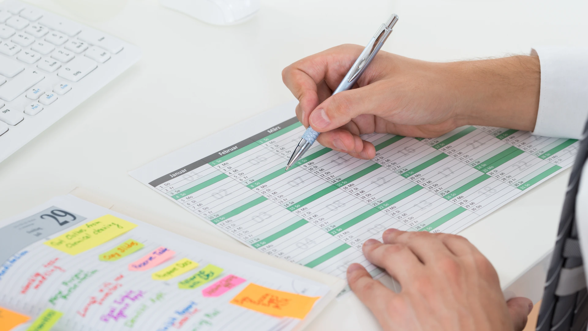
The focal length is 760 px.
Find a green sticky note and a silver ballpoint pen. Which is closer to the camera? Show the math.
Green sticky note: pixel (200, 277), depth ≈ 45.2 cm
Silver ballpoint pen: pixel (348, 82), depth ≈ 59.2 cm
Depths: 45.2 < 59.2
Closer to the camera: green sticky note
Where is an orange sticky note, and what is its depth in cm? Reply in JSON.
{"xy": [274, 301], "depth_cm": 44.1}
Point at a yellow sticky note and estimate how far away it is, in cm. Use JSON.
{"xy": [90, 235], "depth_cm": 47.7}
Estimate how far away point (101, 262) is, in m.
0.456
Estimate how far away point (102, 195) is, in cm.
53.3
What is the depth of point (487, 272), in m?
0.462
